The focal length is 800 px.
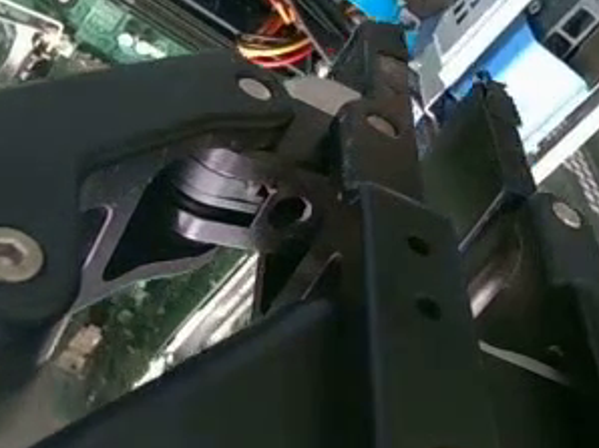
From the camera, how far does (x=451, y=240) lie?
9.3cm

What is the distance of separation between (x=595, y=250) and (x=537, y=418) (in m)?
0.039

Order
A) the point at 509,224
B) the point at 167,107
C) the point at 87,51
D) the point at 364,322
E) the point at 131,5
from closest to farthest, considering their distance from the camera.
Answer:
the point at 364,322 < the point at 167,107 < the point at 509,224 < the point at 131,5 < the point at 87,51

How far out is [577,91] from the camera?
20.2 centimetres

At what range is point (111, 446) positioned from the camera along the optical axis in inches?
2.52

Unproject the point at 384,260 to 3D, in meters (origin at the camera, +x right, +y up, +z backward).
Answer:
(0.009, -0.004, -0.085)

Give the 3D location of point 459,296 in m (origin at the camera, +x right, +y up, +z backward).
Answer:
(0.017, -0.008, -0.085)

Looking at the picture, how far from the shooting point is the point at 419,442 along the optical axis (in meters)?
0.066

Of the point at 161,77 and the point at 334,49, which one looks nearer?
the point at 161,77

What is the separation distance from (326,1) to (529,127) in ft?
0.326

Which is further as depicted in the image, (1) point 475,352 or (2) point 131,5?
(2) point 131,5

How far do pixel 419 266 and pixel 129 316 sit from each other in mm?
381

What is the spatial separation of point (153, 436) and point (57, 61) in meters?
0.322

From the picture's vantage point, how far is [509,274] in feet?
0.375

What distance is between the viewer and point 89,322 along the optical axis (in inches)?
17.34

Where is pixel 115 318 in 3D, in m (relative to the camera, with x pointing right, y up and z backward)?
(-0.099, -0.050, -0.452)

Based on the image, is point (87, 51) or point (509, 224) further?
point (87, 51)

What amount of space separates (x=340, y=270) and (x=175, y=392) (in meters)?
0.027

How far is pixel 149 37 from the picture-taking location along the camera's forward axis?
352mm

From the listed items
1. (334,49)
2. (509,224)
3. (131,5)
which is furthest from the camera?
(131,5)

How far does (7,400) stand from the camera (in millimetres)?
71

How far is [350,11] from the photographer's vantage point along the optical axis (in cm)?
28.2
